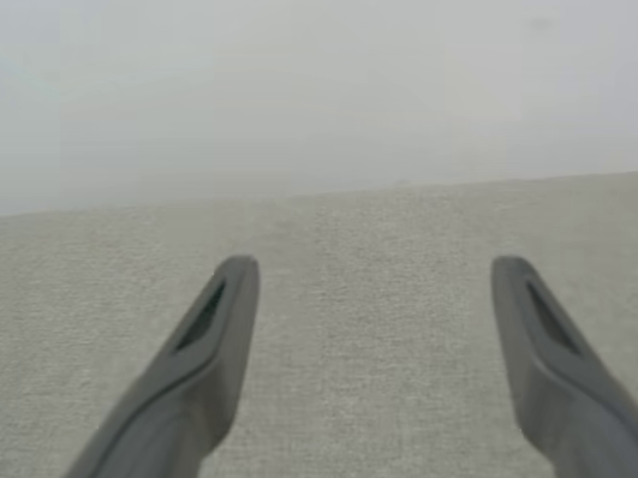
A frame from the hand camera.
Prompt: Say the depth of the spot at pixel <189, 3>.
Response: about 54.9cm

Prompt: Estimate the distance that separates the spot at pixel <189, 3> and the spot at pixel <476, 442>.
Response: about 47.3cm

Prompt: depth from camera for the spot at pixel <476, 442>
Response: about 23.5cm

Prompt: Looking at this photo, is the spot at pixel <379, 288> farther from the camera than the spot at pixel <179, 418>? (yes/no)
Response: yes

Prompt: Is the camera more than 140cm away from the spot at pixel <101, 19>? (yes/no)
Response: no

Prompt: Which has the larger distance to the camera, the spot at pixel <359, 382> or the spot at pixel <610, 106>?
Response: the spot at pixel <610, 106>

